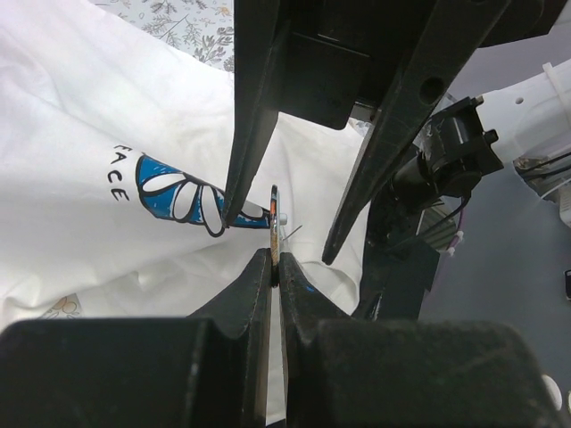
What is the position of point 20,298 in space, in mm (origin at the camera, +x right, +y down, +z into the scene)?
(-194, 61, 259)

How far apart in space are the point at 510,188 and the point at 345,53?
0.598 m

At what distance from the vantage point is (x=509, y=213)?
583 mm

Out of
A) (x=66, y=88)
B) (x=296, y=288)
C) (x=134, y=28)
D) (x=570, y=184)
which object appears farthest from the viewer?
(x=570, y=184)

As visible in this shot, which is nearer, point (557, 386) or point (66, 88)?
point (66, 88)

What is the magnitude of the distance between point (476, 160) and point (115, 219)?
356mm

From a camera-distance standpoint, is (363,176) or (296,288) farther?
(363,176)

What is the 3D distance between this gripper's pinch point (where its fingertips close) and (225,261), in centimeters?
19.6

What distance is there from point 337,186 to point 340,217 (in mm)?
296

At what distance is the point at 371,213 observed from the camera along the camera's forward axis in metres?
0.445

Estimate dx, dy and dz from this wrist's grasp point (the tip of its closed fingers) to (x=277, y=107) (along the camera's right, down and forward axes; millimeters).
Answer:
(1, -76, 36)

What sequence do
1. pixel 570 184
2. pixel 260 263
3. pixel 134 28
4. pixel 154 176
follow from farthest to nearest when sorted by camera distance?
pixel 570 184
pixel 134 28
pixel 154 176
pixel 260 263

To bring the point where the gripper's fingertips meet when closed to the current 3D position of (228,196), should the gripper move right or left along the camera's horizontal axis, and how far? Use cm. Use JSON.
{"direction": "left", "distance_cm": 2.0}

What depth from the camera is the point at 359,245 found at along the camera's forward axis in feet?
1.362

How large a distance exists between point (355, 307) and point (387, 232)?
113 millimetres

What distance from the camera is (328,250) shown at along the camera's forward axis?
15.4 cm

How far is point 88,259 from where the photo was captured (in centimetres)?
24.5

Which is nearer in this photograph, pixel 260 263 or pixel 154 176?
pixel 260 263

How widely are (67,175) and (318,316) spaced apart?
184mm

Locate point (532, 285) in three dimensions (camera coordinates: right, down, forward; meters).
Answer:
(0.387, 0.105, 0.527)

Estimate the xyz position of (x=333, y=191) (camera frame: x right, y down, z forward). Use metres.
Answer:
(0.068, -0.032, 0.434)

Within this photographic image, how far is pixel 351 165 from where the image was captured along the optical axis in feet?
1.498

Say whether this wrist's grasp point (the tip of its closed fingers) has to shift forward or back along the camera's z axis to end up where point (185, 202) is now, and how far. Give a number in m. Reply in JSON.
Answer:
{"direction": "forward", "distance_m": 0.033}

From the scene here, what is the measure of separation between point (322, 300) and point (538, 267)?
2.024 feet

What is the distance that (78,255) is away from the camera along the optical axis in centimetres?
24.5

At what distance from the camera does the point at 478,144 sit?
1.162ft

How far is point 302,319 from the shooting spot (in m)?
0.078
